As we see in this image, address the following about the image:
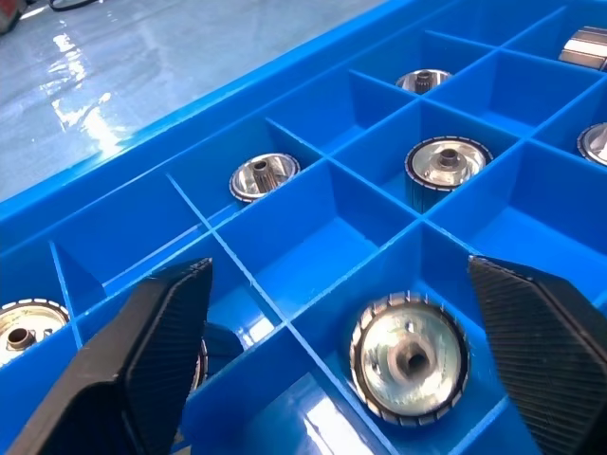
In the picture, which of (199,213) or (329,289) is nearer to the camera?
(329,289)

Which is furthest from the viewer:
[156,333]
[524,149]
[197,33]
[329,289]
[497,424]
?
[197,33]

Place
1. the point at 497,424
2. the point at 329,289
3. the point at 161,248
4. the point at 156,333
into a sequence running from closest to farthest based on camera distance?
1. the point at 156,333
2. the point at 497,424
3. the point at 329,289
4. the point at 161,248

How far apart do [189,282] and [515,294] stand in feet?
0.233

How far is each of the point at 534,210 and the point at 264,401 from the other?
0.451ft

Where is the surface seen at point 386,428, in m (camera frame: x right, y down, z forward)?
(0.030, 0.068, 0.125)

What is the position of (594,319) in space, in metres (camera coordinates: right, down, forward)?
(0.053, 0.017, 0.066)

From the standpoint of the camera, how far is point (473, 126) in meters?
0.163

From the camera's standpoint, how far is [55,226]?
6.04 inches

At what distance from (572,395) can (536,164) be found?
0.112 metres

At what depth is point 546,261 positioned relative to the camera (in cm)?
15.3

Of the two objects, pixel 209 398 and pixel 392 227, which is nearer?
pixel 209 398

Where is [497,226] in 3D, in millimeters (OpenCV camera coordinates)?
(89, 0, 167)

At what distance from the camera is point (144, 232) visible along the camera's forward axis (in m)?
0.177

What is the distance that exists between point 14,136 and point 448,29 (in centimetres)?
41.4

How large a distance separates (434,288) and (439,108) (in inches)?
3.27

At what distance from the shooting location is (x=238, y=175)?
180 mm

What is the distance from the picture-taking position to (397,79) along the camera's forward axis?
0.740 ft

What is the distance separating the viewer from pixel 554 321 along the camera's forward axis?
0.224 feet

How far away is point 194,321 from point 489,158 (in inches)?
5.43

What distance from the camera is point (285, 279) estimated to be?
0.169m

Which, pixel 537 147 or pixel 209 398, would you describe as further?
pixel 537 147

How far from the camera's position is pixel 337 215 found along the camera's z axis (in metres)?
0.182
